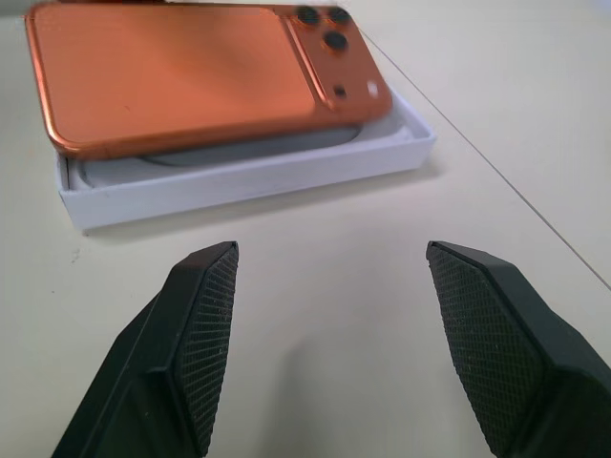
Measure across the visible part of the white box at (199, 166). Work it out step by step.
Physical size ≈ 19.0 cm
Edge pixels: (59, 192), (427, 124)
Size in pixels = √((427 − 59)² + (192 − 124)²) = 374 px
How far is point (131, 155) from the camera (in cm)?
15.3
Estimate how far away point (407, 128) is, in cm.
23.1
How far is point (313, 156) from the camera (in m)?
0.182
